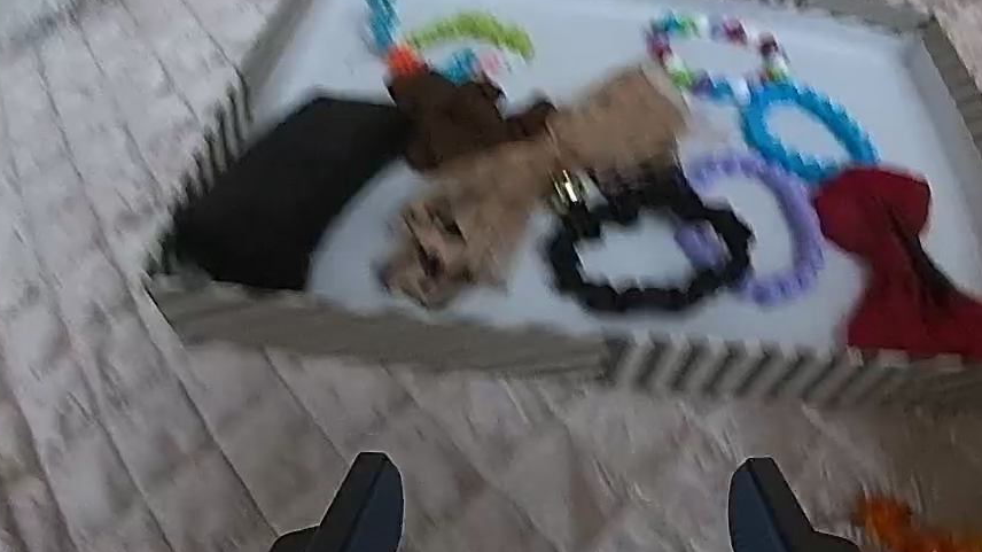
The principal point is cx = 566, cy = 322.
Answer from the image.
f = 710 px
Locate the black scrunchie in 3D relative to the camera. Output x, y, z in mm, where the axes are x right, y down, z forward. (33, -42, 259)
